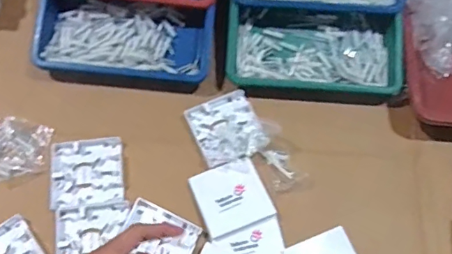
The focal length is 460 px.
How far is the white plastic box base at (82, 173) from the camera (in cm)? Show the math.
Edge pixels: (50, 173), (123, 173)
Actual size ≈ 9.2 cm
Size in the image = 123 - 50 = 73 px
Distance = focal length × actual size / size in the image = 460 × 9.2 / 73 = 58.0 cm
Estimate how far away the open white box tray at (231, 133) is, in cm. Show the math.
Edge pixels: (222, 95), (250, 156)
Actual size ≈ 8.8 cm
Size in the image = √((250 - 222)² + (156 - 95)²) = 67 px
Distance = focal length × actual size / size in the image = 460 × 8.8 / 67 = 60.4 cm
